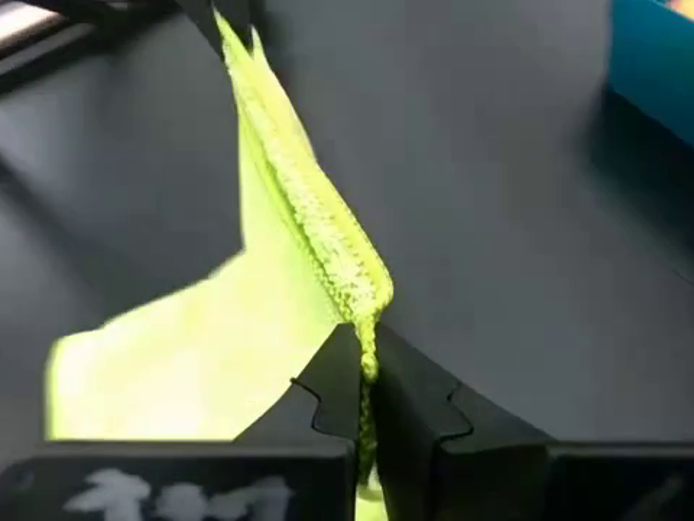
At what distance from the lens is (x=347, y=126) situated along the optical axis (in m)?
0.326

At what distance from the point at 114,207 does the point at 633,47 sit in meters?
0.347

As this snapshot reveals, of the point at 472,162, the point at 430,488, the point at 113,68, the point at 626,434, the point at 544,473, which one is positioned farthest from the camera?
the point at 113,68

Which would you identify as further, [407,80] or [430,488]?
[407,80]

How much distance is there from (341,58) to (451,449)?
355mm

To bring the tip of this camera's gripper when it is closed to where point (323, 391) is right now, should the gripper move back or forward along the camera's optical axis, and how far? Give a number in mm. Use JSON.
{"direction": "back", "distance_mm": 38}

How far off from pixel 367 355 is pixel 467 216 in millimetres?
201

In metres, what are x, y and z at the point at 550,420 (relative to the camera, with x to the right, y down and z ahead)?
(0.089, 0.071, 0.213)

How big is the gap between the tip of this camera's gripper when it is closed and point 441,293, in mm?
151

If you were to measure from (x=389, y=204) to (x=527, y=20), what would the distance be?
180 millimetres

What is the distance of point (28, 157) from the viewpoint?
37.9 centimetres

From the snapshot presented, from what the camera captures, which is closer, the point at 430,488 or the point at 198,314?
the point at 430,488

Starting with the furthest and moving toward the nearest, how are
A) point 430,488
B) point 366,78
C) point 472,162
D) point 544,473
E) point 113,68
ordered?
point 113,68
point 366,78
point 472,162
point 430,488
point 544,473

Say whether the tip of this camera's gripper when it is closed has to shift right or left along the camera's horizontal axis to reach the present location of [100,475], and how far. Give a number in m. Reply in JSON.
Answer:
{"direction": "left", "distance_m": 0.022}

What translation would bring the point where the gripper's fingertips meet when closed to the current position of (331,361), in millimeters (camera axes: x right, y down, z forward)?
(-6, -1, -26)

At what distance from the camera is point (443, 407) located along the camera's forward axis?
6.7 cm

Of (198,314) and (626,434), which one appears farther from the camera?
(198,314)

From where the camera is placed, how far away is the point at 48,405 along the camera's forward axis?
26.1 centimetres

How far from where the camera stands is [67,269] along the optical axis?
1.017ft

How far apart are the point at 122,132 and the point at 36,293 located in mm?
145

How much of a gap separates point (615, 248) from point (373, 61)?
0.213m

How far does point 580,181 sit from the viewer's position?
27.2cm

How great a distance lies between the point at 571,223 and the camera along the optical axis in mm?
260

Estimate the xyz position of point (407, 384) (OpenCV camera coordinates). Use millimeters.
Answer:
(9, 20, 75)

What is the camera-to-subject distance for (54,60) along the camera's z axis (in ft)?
1.463

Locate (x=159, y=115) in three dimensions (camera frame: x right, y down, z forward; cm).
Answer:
(-15.3, -11.8, 37.2)

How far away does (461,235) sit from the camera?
26.9cm
